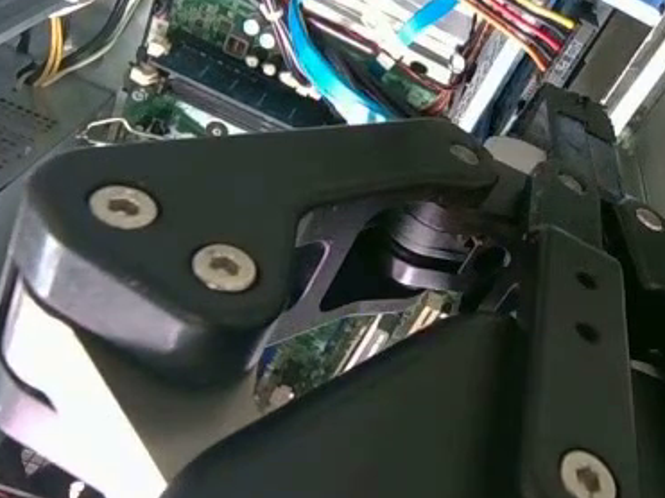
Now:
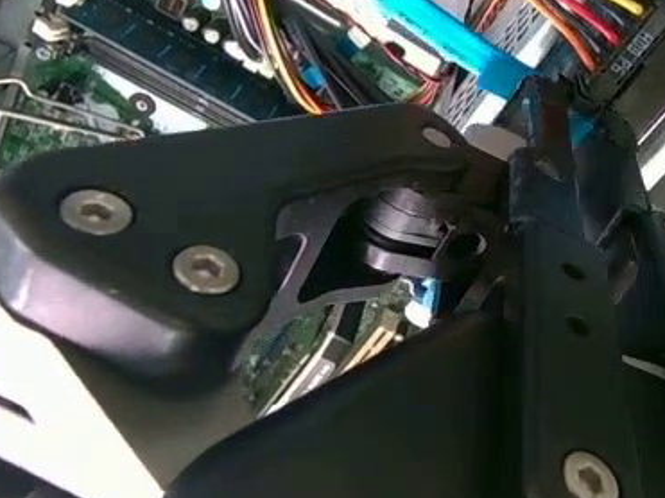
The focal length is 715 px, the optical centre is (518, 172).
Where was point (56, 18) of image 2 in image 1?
[147, 66]
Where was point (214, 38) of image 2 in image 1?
[271, 71]
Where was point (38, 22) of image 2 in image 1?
[134, 70]
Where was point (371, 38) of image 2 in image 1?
[396, 61]
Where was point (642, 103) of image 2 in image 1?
[589, 90]
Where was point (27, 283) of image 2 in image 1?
moved
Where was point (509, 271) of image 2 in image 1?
on the gripper
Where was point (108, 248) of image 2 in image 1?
on the gripper
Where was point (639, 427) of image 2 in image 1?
on the gripper
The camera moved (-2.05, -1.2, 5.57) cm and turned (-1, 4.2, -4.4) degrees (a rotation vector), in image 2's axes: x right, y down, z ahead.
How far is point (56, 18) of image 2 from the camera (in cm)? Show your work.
Match in image 1: (147, 66)
Lens distortion: too large to triangulate
Estimated depth ≈ 27.9 cm
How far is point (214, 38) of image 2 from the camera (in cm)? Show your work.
Match in image 1: (271, 71)
Lens distortion: small
With the camera's turn undone = (271, 71) rotated by (1, -4.2, 4.4) degrees = (219, 34)
Disparity in x = 219 - 214 = 5 px, too small to triangulate
Estimated depth ≈ 28.8 cm
